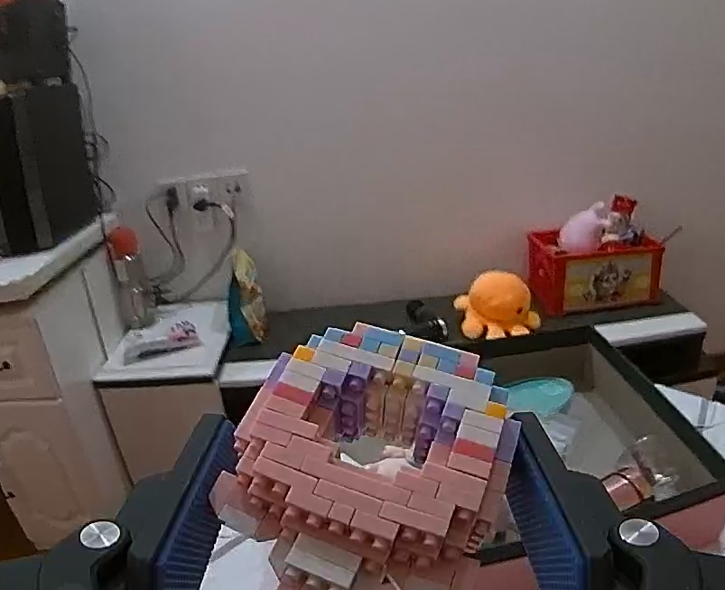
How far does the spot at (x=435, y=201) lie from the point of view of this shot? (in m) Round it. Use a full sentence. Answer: The estimated depth of the spot at (x=435, y=201) from the camera is 1.4 meters.
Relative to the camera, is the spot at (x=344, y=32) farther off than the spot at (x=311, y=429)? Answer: Yep.
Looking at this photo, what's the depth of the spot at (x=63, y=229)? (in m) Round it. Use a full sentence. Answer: From the viewpoint of this photo, the spot at (x=63, y=229) is 1.1 meters away.
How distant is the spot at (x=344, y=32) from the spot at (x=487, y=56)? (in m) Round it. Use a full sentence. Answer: From the spot at (x=487, y=56) to the spot at (x=344, y=32) it is 0.4 meters.
